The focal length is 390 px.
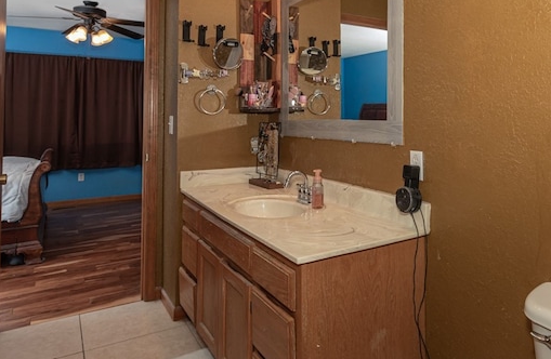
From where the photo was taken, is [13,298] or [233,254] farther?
[13,298]

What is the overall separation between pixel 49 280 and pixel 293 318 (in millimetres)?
2673

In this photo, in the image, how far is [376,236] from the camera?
1411mm

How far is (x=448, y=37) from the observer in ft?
4.48

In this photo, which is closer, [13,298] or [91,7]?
[13,298]

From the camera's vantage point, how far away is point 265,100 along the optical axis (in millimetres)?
2444

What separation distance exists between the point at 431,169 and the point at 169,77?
181cm

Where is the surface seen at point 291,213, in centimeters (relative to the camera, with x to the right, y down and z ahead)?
(8, 17, 200)

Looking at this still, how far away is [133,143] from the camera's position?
6109 mm

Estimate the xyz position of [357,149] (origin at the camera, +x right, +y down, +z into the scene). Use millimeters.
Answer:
(395, -144, 1841)

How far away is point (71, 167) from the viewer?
571 centimetres

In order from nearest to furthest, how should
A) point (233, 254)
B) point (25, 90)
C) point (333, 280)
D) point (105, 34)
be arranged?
point (333, 280) < point (233, 254) < point (105, 34) < point (25, 90)

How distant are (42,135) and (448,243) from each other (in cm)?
569

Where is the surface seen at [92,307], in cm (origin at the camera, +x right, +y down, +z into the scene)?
(-123, 86, 273)

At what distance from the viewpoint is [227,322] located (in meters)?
1.74

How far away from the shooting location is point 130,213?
17.7 ft

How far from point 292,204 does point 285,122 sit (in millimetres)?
653

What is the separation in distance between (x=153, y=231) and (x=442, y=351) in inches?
77.3

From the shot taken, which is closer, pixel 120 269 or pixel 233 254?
pixel 233 254

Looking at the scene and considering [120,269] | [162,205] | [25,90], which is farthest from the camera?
[25,90]

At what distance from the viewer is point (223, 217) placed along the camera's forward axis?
172cm

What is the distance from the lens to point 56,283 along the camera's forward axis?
311cm

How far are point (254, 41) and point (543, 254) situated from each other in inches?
79.7
